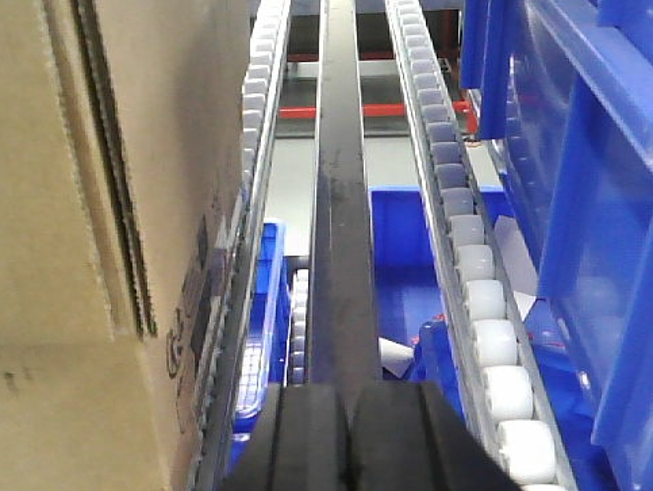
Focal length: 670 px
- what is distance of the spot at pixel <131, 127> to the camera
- That's 20.3 centimetres.
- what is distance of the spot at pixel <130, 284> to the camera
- That's 20.8 centimetres.
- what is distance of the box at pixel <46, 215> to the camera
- That's 17.8 centimetres.
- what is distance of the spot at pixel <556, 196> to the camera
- That's 34.3 centimetres.
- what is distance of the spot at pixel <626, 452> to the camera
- That's 29.0 centimetres.
